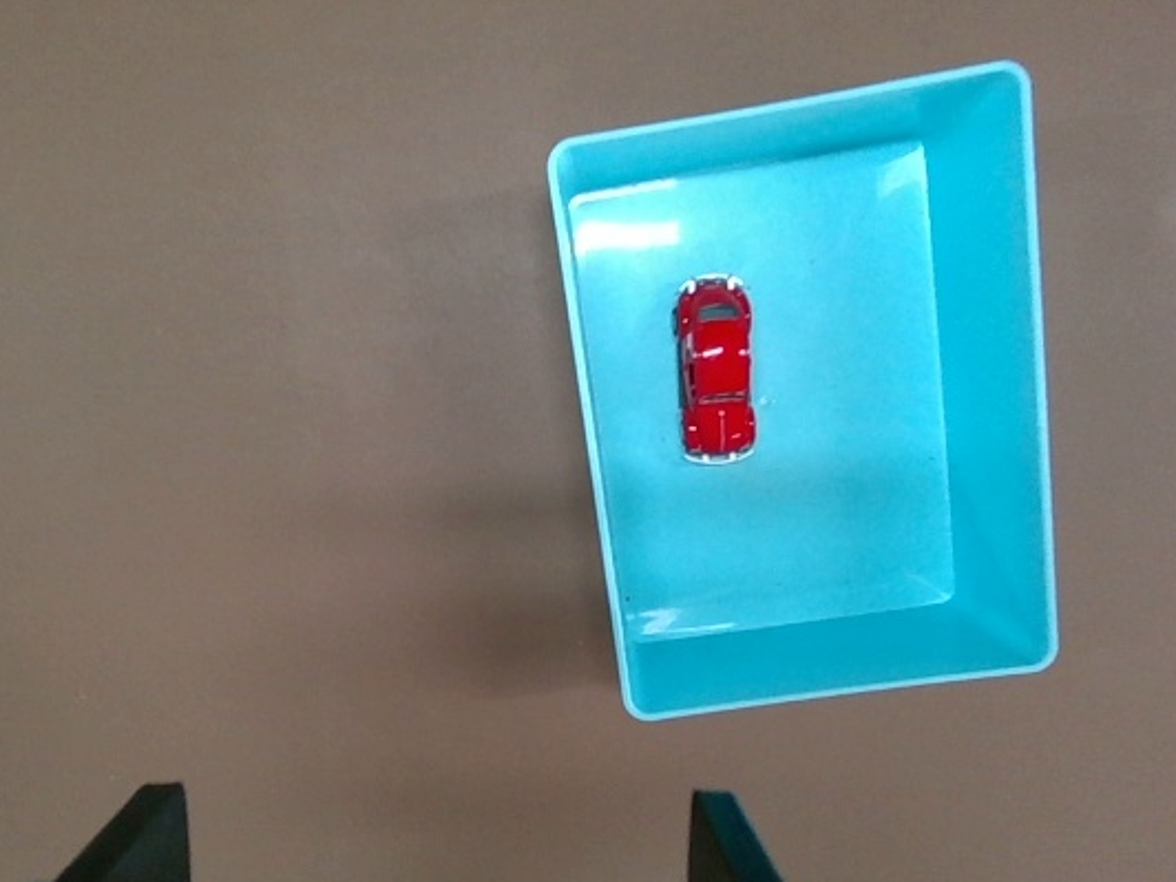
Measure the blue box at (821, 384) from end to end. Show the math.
Actual size ≈ 31.8 cm
Opposite edges: (785, 101), (861, 691)
Size in the image = √((861 - 785)² + (691 - 101)²) = 595 px
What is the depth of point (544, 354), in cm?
55.1
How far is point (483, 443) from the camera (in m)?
0.562
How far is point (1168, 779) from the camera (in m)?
0.570
